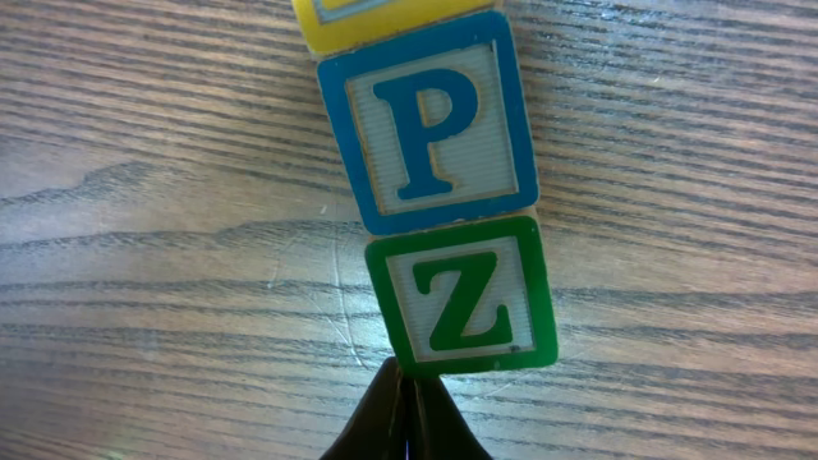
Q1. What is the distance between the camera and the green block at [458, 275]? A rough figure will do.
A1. 7 cm.

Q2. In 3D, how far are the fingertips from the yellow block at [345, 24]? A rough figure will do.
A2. 7 cm.

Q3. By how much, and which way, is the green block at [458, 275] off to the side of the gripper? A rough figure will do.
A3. Right by 1 cm.

